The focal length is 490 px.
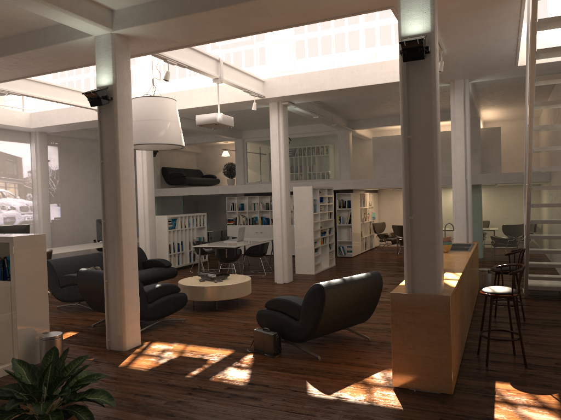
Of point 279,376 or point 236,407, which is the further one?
point 279,376

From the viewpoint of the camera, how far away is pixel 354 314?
7.44m

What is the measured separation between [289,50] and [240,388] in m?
10.1

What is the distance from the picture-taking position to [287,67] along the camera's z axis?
13.6 m

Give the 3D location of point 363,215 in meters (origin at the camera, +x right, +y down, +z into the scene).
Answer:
(3.46, 0.22, 20.25)

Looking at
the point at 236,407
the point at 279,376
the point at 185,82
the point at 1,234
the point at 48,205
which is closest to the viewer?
the point at 236,407

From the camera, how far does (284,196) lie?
1338cm

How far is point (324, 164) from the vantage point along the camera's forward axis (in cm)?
1974

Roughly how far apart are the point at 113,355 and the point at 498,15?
25.6 ft

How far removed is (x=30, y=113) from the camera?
16.3m

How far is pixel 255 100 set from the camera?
13.0 metres

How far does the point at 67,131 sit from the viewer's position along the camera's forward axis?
60.6ft

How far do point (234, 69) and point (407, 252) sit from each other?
7230 mm

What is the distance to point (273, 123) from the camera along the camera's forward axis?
13.4m

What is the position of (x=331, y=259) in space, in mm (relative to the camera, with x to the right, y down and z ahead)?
(1742, 1704, 16698)

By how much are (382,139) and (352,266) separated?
5680mm

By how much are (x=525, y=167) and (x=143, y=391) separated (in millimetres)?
8311

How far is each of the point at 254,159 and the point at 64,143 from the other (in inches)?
298

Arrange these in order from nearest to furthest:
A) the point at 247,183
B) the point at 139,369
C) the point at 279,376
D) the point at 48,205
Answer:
the point at 279,376
the point at 139,369
the point at 48,205
the point at 247,183

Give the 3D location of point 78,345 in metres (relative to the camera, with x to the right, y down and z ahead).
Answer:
(-3.36, 2.25, 8.08)

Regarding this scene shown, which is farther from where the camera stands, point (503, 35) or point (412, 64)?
point (503, 35)

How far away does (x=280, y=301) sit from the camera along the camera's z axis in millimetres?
7428
